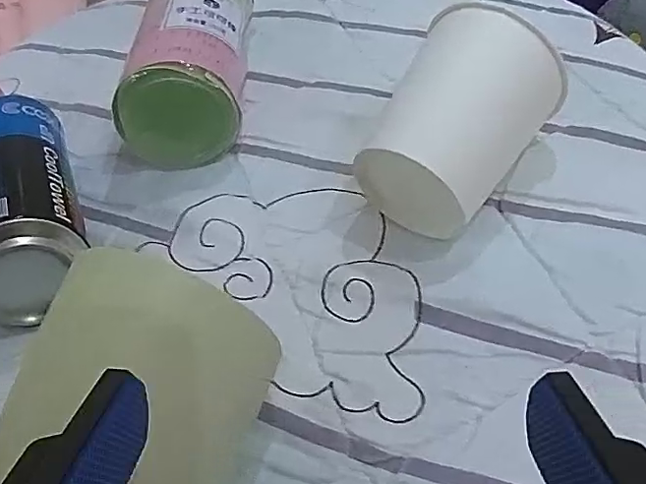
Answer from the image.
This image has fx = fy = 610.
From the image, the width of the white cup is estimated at 6 cm.
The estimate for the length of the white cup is 10 cm.
